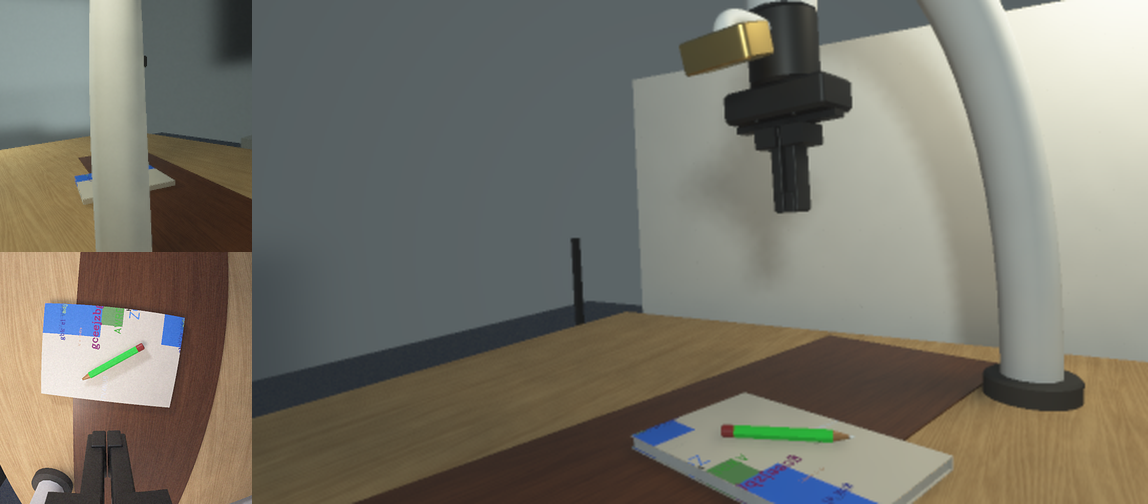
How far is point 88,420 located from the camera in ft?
1.07

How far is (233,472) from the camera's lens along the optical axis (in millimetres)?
389

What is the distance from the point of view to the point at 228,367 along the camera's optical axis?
12.57 inches

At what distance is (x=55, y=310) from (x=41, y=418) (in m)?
0.19

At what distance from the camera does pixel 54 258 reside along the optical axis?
0.26 meters

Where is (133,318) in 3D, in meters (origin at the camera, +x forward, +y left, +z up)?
(0.277, -0.011, 0.086)

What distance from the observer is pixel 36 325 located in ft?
0.93

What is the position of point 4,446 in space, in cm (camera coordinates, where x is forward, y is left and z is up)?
(34.0, 25.4, -14.6)

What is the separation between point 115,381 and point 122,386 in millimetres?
13

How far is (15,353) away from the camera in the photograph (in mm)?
293

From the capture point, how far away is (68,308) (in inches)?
10.53

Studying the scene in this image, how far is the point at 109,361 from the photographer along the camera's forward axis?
28.3cm

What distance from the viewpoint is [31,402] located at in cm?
31.7

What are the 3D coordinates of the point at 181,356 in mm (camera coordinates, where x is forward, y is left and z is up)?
(307, -89, 35)
